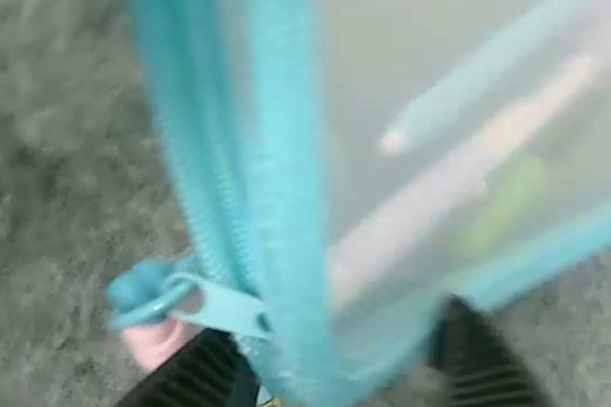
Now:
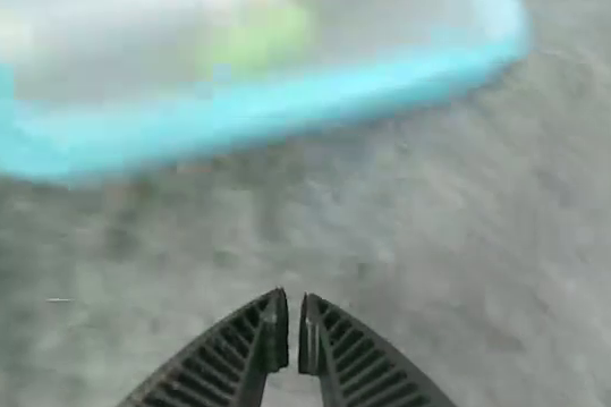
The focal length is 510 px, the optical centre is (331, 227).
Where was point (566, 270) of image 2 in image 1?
out of view
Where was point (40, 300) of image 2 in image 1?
[157, 222]
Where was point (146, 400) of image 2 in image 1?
on the gripper
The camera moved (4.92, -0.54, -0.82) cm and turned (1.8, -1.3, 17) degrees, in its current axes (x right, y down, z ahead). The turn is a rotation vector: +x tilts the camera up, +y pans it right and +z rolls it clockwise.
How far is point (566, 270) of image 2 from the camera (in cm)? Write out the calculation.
Same point in image 1: out of view, so can't triangulate
Depth by eye ≈ 21.0 cm
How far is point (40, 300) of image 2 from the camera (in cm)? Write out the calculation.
Same point in image 1: (157, 222)
Lens distortion: small
Corrected for the turn = (157, 222) rotated by (-1.8, 1.3, -17) degrees = (178, 287)
Parallax in x = 178 - 40 = 138 px
Pixels from centre = 178 - 331 = -153 px
Depth = (focal length × move right - pixels from centre × move ahead) / parallax = (510 × 4.92 - (-153) × (-0.82)) / 138 = (2509.2 - 125.46) / 138 = 2383.74 / 138 = 17.3 cm
